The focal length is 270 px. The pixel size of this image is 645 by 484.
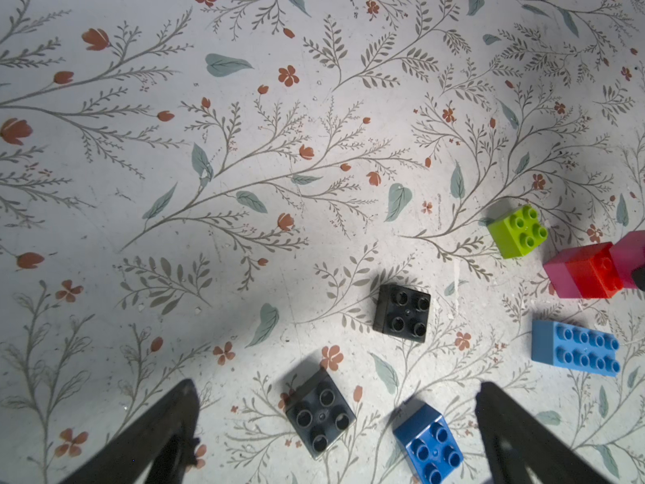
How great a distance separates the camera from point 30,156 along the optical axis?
177 mm

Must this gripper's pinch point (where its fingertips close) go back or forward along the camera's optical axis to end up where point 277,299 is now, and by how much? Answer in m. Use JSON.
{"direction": "forward", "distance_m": 0.091}

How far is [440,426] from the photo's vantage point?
6.61 inches

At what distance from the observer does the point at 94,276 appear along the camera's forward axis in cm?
17.2

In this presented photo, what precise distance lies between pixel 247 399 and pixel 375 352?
0.09m

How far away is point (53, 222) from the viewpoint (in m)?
0.17

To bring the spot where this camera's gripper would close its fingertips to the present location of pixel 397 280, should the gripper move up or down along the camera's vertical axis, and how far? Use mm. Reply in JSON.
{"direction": "up", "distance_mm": 23}

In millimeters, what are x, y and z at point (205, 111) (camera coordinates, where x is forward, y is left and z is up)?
(200, 82, 87)

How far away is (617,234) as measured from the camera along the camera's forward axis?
0.25m

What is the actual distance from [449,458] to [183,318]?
185mm

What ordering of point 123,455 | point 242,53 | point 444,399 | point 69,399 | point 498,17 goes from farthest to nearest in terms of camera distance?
point 498,17 > point 242,53 > point 444,399 > point 69,399 > point 123,455

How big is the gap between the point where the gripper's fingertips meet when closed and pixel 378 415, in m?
0.11

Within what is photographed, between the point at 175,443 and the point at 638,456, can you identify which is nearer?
the point at 175,443

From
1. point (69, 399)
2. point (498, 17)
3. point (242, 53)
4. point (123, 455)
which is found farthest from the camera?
point (498, 17)

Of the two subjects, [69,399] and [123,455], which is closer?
[123,455]

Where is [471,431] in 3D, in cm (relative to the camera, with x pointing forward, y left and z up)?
(19.1, -11.1, -13.1)

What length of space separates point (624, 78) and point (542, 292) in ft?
0.93

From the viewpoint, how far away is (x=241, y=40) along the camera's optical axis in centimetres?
21.4

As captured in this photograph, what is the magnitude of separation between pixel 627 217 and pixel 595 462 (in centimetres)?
22.1

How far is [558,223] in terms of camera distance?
23.8 cm

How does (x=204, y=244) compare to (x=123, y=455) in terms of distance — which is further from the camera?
(x=204, y=244)

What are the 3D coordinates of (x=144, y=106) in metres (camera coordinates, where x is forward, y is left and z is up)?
(0.194, 0.118, 0.086)

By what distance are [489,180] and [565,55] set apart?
0.19 m

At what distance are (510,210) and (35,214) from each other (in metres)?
0.34

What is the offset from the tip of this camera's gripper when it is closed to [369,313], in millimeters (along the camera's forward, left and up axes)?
(99, -26, 2)

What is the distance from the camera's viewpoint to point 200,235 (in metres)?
0.18

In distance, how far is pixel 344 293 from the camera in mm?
194
